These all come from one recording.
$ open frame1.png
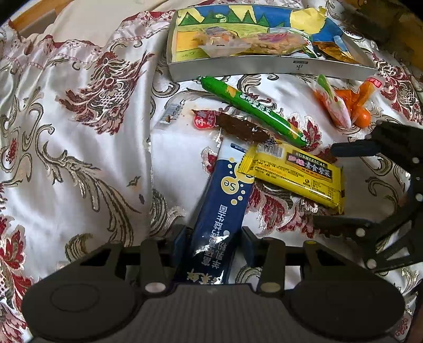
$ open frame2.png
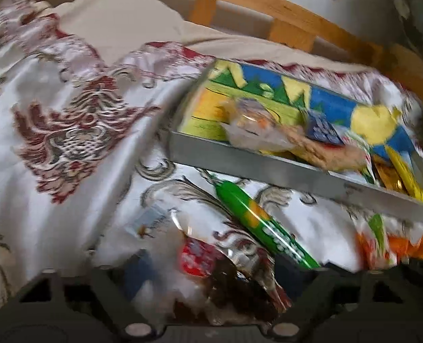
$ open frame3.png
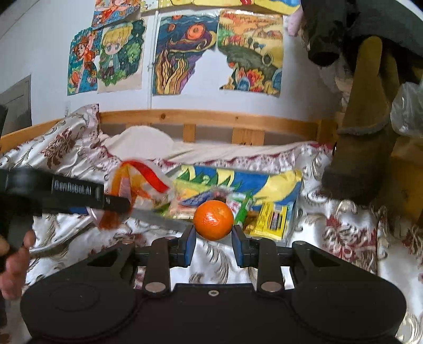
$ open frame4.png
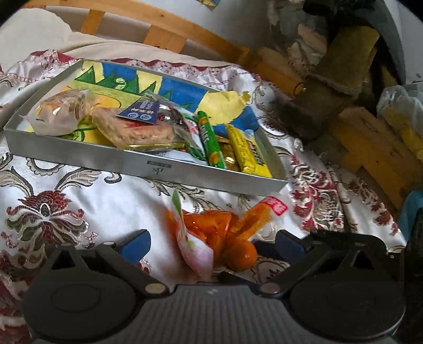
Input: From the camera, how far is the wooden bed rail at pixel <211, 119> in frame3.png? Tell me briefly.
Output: It's 27.8 inches away.
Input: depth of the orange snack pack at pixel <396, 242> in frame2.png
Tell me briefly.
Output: Roughly 7.4 inches.
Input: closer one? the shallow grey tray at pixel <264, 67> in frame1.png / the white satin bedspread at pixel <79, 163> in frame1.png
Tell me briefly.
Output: It's the white satin bedspread.
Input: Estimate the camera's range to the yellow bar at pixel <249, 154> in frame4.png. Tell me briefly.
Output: Somewhere near 10.3 inches.
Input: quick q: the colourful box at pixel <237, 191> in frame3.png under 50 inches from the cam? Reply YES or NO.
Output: YES
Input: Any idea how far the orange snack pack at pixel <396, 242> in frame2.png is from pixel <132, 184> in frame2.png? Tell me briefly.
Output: Somewhere around 10.0 inches.
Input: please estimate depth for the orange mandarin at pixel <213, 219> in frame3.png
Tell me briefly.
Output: 5.4 inches, roughly.
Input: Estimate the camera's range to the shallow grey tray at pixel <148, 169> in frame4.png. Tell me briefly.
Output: 7.2 inches, roughly.
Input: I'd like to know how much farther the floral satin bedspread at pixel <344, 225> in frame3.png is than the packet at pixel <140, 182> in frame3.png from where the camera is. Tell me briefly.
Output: About 3.5 inches.
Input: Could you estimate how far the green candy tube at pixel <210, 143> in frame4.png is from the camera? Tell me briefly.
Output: I'd say 9.8 inches.
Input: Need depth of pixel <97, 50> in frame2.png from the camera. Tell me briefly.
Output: I'd say 13.7 inches.
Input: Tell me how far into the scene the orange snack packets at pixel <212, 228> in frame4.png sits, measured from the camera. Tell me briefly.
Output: Roughly 6.6 inches from the viewpoint.
